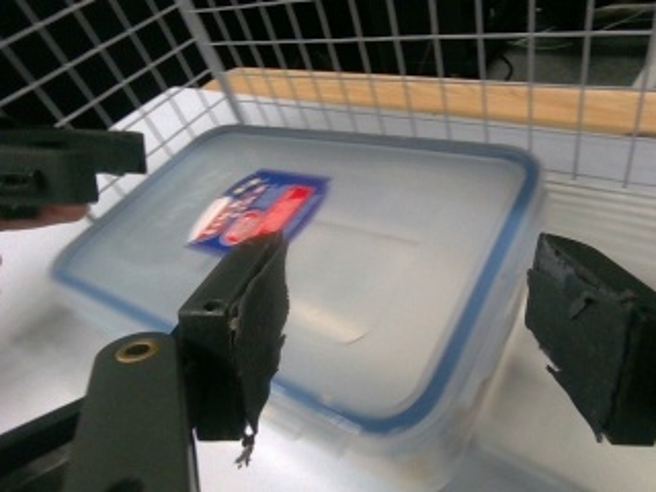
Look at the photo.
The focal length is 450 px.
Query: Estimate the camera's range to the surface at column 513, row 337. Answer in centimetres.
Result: Approximately 18.7 cm
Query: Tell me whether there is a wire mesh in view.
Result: Yes, a wire mesh runs along the back and left.
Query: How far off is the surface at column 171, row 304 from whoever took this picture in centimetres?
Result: Approximately 16.9 cm
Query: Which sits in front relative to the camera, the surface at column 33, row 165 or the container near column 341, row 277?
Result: The container near column 341, row 277
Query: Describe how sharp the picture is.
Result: Somewhat blurry, with motion blur.
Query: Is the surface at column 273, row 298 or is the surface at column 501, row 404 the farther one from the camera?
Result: The surface at column 501, row 404
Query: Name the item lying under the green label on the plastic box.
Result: The label is blue and red, not green.
